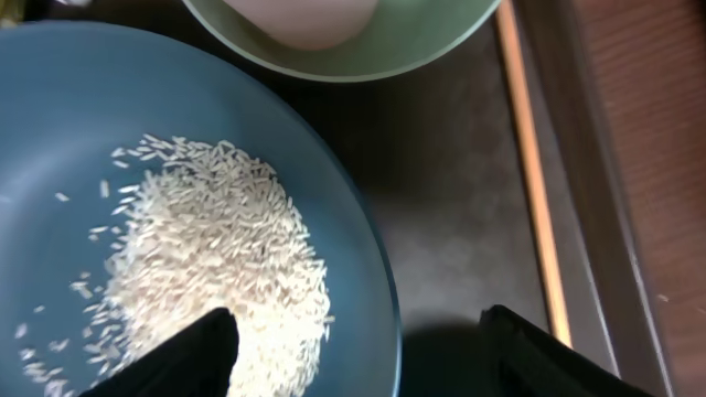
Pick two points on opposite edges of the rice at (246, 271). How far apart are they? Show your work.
Real span: about 9.6 cm
Endpoints: (115, 248), (326, 286)
Apparent span = sqrt((326 - 115)^2 + (286 - 248)^2) = 214 px
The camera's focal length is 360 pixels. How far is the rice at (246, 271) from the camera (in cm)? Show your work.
Distance from the camera = focal length * real span / apparent span = 360 * 9.6 / 214 = 16.1 cm
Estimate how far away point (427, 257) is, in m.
0.161
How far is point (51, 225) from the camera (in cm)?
15.7
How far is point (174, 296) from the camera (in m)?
0.157
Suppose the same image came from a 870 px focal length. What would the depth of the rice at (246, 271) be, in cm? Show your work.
Distance from the camera = focal length * real span / apparent span = 870 * 9.6 / 214 = 39.0 cm
